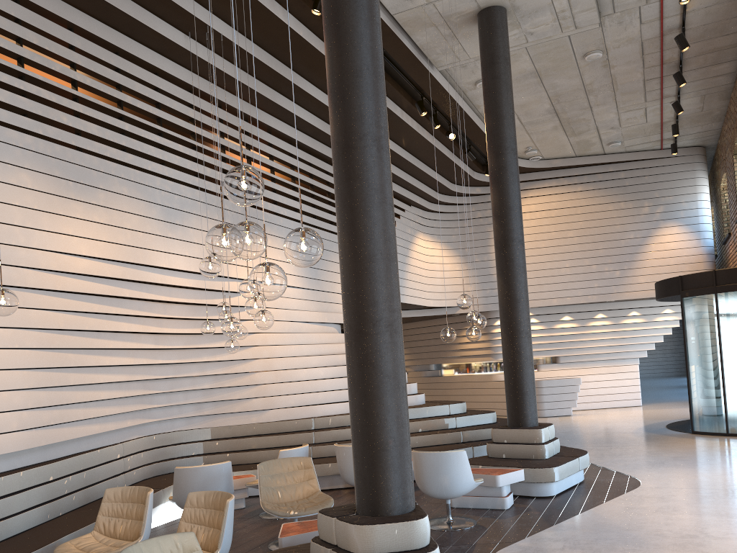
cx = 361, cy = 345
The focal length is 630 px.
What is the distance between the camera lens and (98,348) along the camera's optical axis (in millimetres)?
6781

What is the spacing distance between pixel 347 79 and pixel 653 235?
13099mm

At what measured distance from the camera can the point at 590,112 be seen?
40.1 feet

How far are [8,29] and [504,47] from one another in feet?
18.2

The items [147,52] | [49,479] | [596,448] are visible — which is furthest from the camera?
[596,448]

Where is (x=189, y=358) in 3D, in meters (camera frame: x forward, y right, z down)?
(8.17, -2.21, 0.17)

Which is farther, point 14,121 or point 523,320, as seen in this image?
point 523,320

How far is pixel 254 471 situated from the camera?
8.19 meters

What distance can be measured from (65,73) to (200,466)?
13.5ft

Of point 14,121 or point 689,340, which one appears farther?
point 689,340

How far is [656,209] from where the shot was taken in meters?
15.0

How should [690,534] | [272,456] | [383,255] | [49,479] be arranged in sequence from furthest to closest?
1. [272,456]
2. [49,479]
3. [690,534]
4. [383,255]

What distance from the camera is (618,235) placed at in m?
15.1

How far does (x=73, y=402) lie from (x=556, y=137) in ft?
36.9

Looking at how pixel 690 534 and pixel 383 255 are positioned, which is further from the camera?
pixel 690 534

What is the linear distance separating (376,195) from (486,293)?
1227 cm

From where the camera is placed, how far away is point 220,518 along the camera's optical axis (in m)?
4.62

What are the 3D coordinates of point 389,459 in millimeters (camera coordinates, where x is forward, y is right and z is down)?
(3864, 174, 697)

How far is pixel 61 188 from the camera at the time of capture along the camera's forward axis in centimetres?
604

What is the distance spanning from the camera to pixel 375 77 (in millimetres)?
3966

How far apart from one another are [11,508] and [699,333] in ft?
34.3

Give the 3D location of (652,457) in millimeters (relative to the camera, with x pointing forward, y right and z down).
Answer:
(9085, 4171, 1609)

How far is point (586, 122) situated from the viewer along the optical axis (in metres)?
12.7
